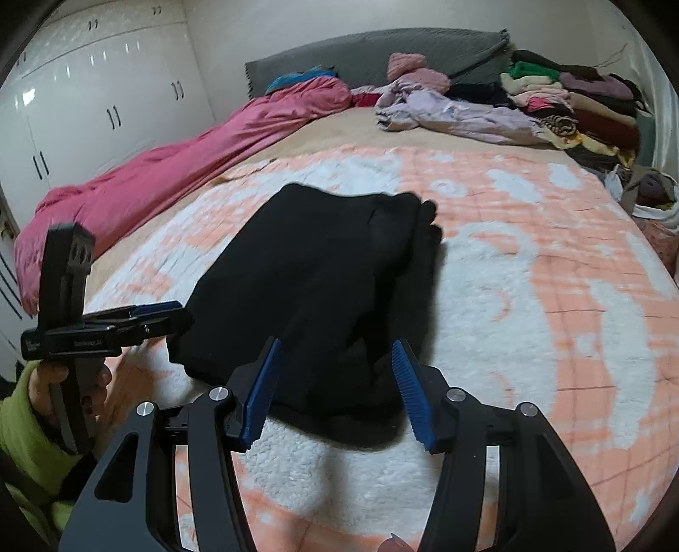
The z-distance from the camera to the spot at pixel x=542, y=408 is 0.116 m.
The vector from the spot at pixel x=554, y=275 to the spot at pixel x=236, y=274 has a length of 0.310 m.
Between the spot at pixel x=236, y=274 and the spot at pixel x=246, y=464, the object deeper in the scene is the spot at pixel x=236, y=274.
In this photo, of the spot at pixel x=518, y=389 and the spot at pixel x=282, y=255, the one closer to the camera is the spot at pixel x=518, y=389.
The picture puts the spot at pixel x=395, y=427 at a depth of 0.139 m.
